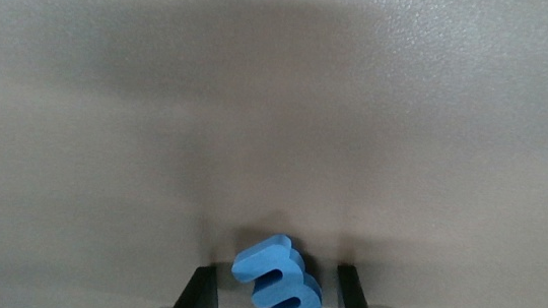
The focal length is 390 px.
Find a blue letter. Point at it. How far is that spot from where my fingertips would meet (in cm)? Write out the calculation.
Where the fingertips would meet: pixel (275, 286), depth ≈ 16.4 cm
Blue letter: pixel (277, 284), depth ≈ 14.6 cm
Forward = object depth − fingertip depth = 14.6 − 16.4 = -1.8 cm
Right of the fingertips ≈ 0.2 cm
Down from the fingertips ≈ -0.7 cm
Total distance = √(forward² + right² + down²) = √((-1.8)² + 0.2² + (-0.7)²) = 1.9 cm
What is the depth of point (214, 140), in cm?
14.1
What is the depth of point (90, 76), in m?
0.136
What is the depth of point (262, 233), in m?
0.151
